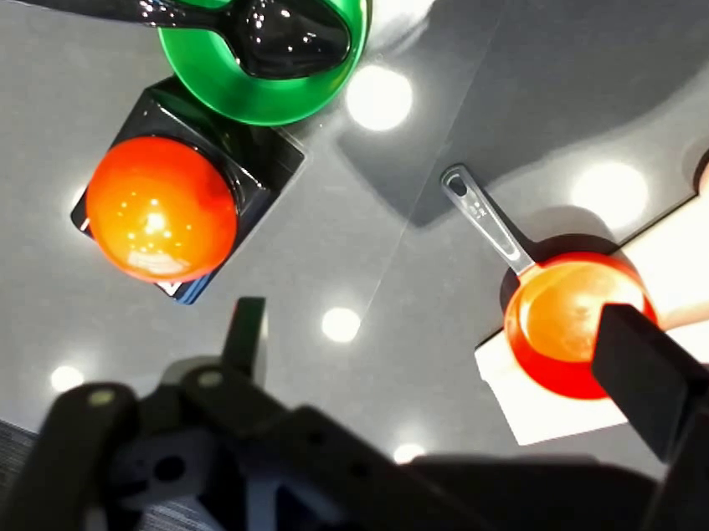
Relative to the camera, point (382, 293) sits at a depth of 47cm.
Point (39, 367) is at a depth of 57cm.
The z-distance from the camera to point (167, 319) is 52cm.
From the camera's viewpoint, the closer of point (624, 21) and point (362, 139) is point (624, 21).
